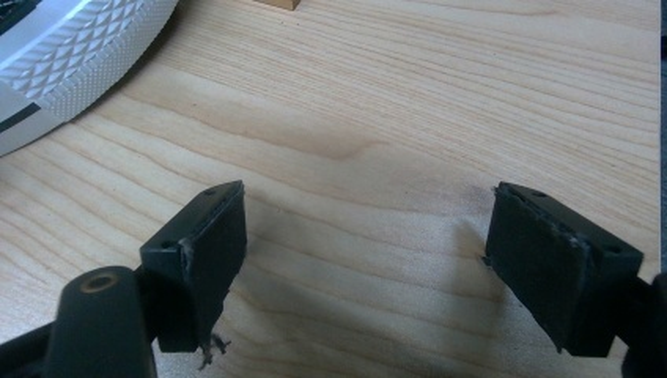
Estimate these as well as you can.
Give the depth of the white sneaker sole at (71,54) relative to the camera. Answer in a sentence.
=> The white sneaker sole at (71,54) appears at a camera distance of 110 millimetres.
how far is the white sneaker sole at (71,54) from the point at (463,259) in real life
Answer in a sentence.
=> The Euclidean distance from the point at (463,259) to the white sneaker sole at (71,54) measures 140 millimetres.
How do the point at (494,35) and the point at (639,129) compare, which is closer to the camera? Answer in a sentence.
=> The point at (494,35) and the point at (639,129) differ in depth, and the closer of them is the point at (639,129).
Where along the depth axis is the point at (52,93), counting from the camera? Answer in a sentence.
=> Seen from the camera, the point at (52,93) lies at a depth of 113 millimetres.
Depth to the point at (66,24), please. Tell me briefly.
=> The point at (66,24) is at a depth of 106 millimetres.
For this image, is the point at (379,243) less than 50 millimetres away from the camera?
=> Nope
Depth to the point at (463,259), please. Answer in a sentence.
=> From the lens, the point at (463,259) is about 103 millimetres away.
